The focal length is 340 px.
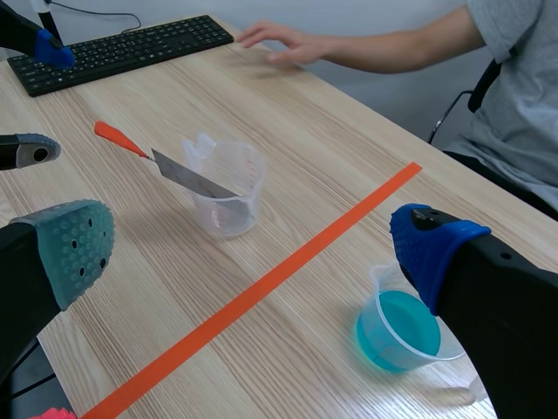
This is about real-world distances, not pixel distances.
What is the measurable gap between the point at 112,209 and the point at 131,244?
0.065 meters

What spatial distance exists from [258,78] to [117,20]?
45.7 cm

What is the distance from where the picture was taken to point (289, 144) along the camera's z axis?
550 mm

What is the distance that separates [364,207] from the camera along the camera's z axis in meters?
0.480

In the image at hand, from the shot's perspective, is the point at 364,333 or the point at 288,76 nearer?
the point at 364,333

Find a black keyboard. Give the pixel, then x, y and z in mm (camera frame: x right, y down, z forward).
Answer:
[123, 48], at (-315, -311, 662)

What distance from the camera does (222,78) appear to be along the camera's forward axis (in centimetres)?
65.6

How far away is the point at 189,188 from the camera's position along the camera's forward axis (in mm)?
358

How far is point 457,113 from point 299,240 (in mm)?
774

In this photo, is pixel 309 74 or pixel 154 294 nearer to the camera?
pixel 154 294

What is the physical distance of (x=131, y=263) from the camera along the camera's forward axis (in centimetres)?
39.1

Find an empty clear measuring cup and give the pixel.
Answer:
(228, 187)

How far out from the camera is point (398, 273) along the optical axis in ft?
1.098

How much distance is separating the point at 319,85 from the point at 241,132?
215 mm

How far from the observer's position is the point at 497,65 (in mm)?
814

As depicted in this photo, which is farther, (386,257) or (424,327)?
(386,257)

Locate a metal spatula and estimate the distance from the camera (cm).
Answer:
[184, 175], 35.6 cm

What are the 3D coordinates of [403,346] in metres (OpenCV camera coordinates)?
(0.097, 0.114, 0.278)

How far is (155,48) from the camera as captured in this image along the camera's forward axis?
677 mm

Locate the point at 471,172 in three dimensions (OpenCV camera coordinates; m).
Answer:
(0.303, -0.057, 0.549)
